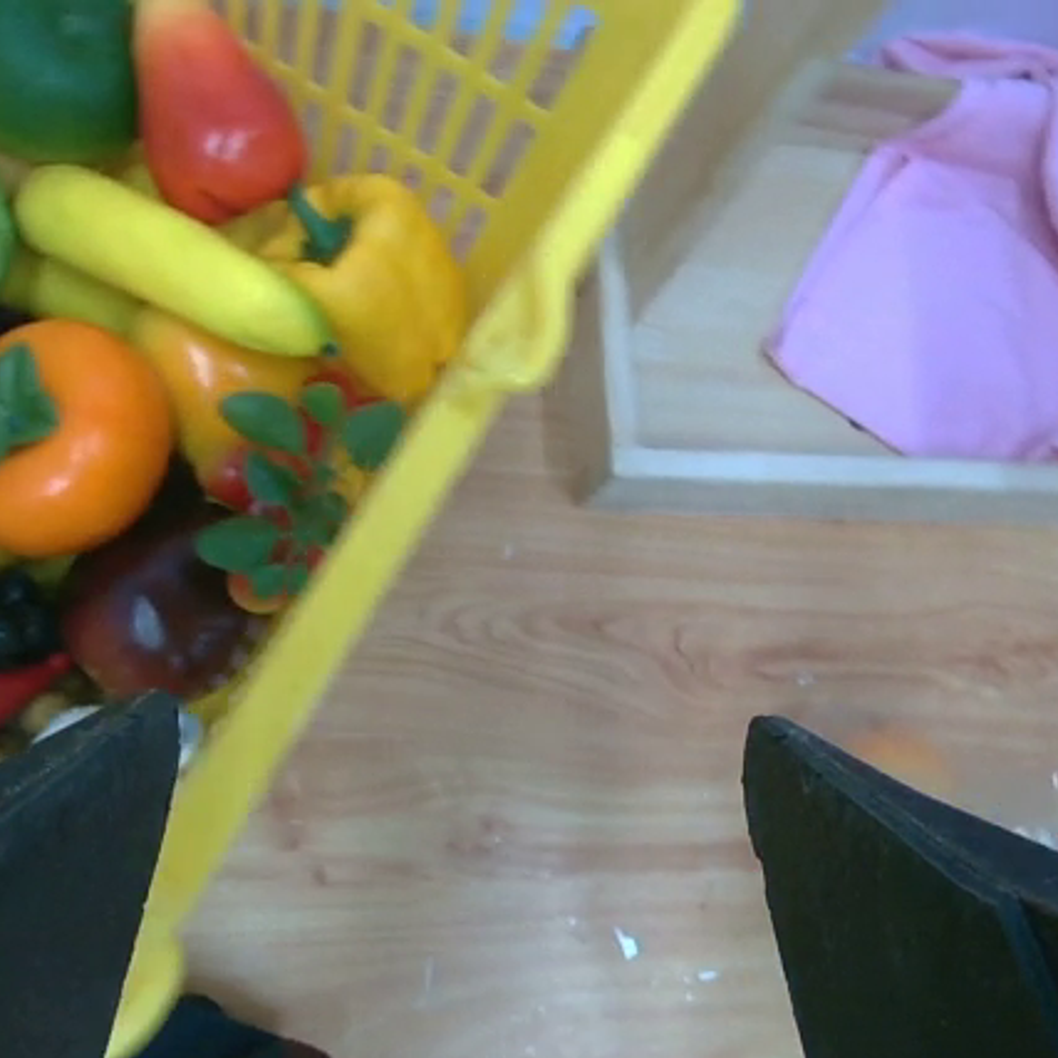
- Could you tell me the width of the banana at (80, 216)? Use a full sentence.
- The banana at (80, 216) is approximately 3.3cm in width.
- Depth to the banana at (80, 216), please. Use a full sentence.
- By my estimate, the banana at (80, 216) is 35.0cm from the camera.
- real length of the banana at (80, 216)? Use a full sentence.
- In the real world, the longest dimension of the banana at (80, 216) is about 13.3cm.
- How far is the yellow pepper at (360, 241) to the green bumpy toy fruit at (40, 75)? Use a full sentence.
- The 3D distance between the yellow pepper at (360, 241) and the green bumpy toy fruit at (40, 75) comes to 12.4cm.
